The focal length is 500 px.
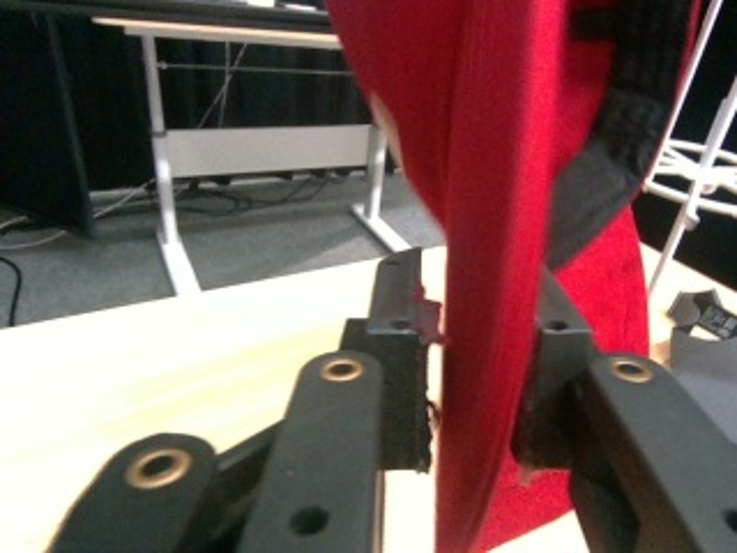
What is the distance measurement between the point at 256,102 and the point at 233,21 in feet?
3.028

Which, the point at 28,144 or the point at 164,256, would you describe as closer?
the point at 28,144

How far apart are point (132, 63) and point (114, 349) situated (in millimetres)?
1720

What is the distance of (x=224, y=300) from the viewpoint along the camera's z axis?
46.5cm

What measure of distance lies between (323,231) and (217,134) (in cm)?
51.9

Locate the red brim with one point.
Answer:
(498, 173)

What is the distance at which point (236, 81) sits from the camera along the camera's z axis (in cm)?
179.0

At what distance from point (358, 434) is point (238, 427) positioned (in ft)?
1.000

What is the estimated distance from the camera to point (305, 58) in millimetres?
1840

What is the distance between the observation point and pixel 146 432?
1.094ft

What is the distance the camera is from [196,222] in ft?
6.244

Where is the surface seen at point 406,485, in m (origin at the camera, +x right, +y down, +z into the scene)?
(0.024, 0.131, 0.311)

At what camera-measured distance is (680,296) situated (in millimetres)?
501

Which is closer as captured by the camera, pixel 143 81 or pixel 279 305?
pixel 279 305

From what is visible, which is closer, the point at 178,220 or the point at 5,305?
the point at 5,305

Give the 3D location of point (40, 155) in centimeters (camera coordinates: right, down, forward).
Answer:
(-88.6, -32.9, 142.9)

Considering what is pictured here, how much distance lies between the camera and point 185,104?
69.05 inches

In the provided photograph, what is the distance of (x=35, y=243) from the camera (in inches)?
65.79
